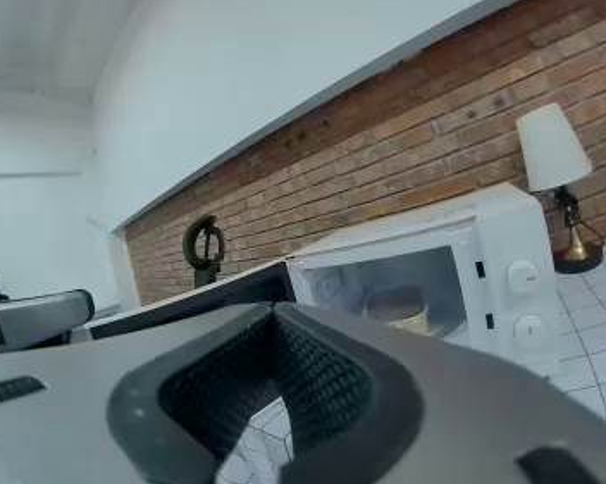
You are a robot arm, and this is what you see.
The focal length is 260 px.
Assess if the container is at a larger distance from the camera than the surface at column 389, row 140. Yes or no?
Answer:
no
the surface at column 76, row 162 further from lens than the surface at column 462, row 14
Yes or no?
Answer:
yes
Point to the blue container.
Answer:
not in this picture
